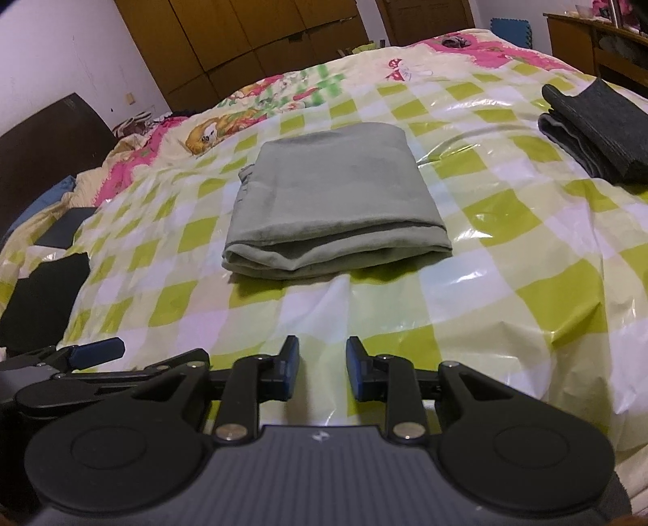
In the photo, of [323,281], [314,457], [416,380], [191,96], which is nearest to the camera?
[314,457]

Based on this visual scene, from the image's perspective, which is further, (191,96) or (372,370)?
(191,96)

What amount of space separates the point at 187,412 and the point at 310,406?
10.8 centimetres

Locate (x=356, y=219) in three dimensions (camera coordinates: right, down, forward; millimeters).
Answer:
(29, -41, 231)

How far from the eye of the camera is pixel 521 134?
11.59 inches

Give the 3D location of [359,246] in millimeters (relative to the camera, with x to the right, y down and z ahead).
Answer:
(29, -20, 225)

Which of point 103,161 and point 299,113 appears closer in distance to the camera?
point 299,113

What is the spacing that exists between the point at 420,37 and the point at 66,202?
292.6cm

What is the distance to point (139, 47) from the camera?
159.0 centimetres

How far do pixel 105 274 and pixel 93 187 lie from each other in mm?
699

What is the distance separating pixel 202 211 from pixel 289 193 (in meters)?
0.174

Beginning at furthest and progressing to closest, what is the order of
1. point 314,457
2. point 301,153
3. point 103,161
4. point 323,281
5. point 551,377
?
point 103,161 → point 301,153 → point 323,281 → point 551,377 → point 314,457

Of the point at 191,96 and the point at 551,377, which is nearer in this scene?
the point at 551,377

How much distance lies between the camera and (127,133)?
52.97 inches

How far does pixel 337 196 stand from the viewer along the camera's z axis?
27.0cm

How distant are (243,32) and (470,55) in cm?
183.7

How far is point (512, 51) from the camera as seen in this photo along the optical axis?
62.2cm

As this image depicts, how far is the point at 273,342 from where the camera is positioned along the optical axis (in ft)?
0.627

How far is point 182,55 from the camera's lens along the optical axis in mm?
1720

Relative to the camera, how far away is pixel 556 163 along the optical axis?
0.250 meters

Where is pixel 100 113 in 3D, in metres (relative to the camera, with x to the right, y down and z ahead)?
(-1.354, -0.984, 1.302)

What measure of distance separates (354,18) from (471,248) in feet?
7.577

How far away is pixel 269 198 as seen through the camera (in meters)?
0.292
